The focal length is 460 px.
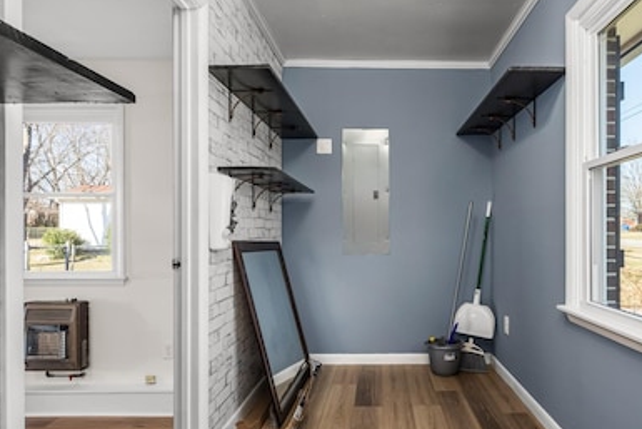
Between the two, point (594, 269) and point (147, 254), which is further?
point (147, 254)

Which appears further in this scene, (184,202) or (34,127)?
(34,127)

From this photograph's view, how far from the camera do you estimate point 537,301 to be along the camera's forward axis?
2482 mm

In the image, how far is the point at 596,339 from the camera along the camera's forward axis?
5.81ft

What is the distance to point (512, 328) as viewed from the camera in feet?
9.77

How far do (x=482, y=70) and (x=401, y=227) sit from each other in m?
1.45

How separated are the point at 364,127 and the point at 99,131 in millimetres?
1953

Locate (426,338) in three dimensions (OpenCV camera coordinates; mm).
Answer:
(870, 1011, 3626)

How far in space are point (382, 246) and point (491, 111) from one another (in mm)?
1370

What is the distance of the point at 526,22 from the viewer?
9.17 ft

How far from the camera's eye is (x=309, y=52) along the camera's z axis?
3.70 meters

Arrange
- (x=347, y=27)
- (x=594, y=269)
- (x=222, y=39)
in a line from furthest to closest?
(x=347, y=27) → (x=222, y=39) → (x=594, y=269)

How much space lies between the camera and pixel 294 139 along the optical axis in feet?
12.6

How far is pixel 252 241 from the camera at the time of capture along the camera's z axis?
118 inches

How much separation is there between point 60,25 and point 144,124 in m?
0.73

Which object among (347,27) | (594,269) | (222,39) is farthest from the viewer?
(347,27)

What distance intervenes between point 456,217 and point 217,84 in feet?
6.98

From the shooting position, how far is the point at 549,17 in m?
2.40

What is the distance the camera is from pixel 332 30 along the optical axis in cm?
330

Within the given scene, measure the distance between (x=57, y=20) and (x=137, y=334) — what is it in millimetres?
2109

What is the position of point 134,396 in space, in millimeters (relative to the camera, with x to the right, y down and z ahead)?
(-1229, 1236, 3274)

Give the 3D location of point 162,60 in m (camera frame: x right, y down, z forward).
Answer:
(-1.11, -1.10, 3.62)
